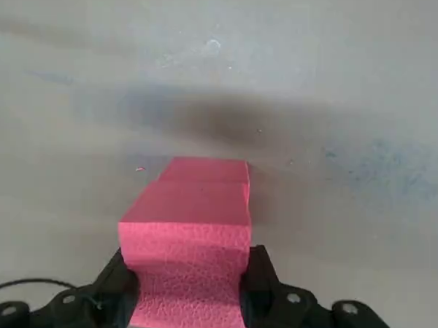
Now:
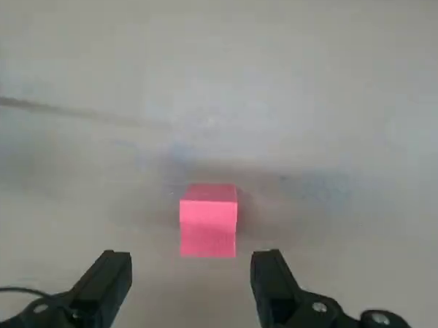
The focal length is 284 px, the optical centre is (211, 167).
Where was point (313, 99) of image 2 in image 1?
[415, 5]
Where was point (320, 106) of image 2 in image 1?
[427, 20]
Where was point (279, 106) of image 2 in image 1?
[344, 19]
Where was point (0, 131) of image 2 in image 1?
out of view
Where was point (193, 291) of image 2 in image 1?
hidden
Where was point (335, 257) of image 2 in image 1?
[395, 283]
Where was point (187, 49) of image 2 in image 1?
out of view
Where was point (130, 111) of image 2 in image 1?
[59, 17]
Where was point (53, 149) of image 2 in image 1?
out of view
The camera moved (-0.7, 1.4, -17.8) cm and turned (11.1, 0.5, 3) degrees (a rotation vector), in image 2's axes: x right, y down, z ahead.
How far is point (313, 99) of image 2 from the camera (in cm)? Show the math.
In image 1: (415, 5)
Lens distortion: small
Corrected for the turn = (415, 5) rotated by (-11.1, -0.5, -3) degrees = (387, 63)
Disparity in x = 387 − 313 = 74 px
Pixels from centre = 387 − 211 = 176 px
Depth = (focal length × move right − pixels from centre × move ahead) ÷ disparity = (284 × (-0.7) − 176 × (-17.8)) ÷ 74 = (-198.8 − (-3132.8)) ÷ 74 = 2934 ÷ 74 = 39.6 cm
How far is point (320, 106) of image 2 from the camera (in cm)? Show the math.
In image 1: (427, 20)
Lens distortion: small
Corrected for the turn = (427, 20) rotated by (-11.1, -0.5, -3) degrees = (401, 75)
Disparity in x = 401 − 320 = 81 px
Pixels from centre = 401 − 211 = 190 px
Depth = (focal length × move right − pixels from centre × move ahead) ÷ disparity = (284 × (-0.7) − 190 × (-17.8)) ÷ 81 = (-198.8 − (-3382)) ÷ 81 = 3183.2 ÷ 81 = 39.3 cm
